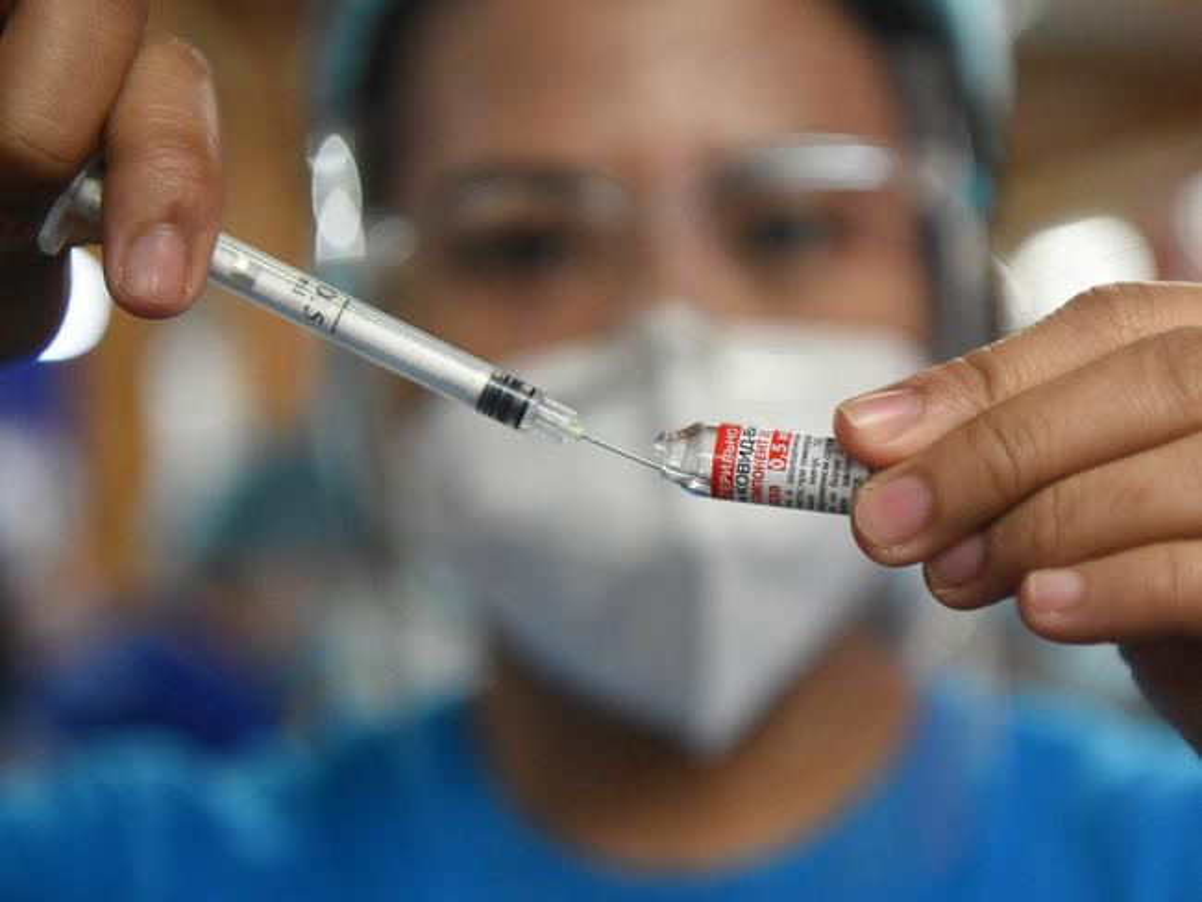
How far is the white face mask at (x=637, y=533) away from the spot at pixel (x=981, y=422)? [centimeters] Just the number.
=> 17.2
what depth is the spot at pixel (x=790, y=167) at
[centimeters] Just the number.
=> 56.3
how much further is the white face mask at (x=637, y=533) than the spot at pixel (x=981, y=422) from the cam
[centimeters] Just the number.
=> 15.7
